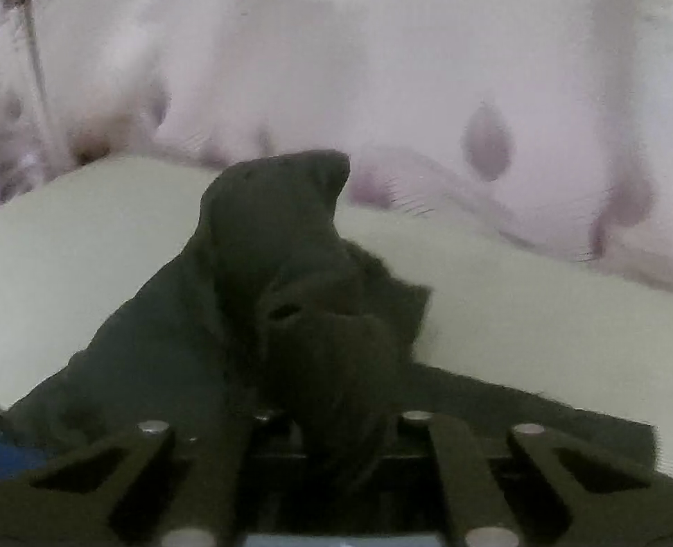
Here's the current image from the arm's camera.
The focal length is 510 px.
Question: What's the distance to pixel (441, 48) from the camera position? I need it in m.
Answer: 0.482m

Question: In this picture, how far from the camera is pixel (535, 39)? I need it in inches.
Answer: 16.7in

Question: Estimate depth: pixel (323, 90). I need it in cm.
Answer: 57.3cm

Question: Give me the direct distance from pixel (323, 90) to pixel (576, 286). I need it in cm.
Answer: 35.2cm

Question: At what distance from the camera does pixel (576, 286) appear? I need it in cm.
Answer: 46.1cm

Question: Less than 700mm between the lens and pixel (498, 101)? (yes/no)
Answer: Yes

